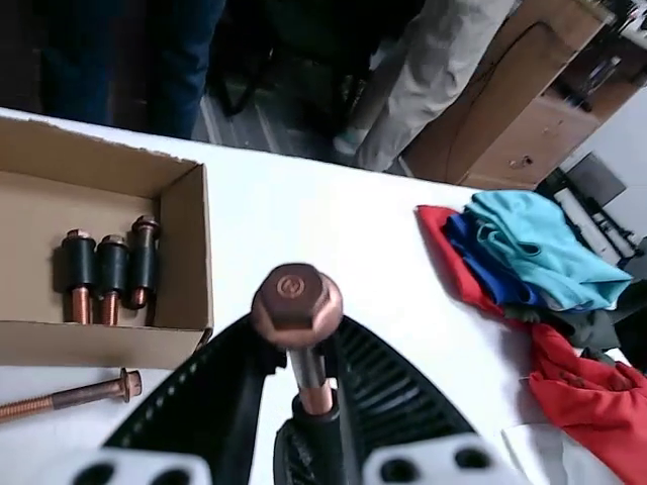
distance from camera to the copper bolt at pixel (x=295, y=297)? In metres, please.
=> 0.113 m
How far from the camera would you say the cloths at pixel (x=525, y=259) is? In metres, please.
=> 0.480 m
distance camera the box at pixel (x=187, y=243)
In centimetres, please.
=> 32.2 cm
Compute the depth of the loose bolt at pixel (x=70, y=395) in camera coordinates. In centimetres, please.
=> 25.1 cm
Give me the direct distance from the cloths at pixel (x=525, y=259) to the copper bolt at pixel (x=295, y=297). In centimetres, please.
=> 42.7 cm
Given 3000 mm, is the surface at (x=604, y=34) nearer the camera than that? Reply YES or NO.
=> YES
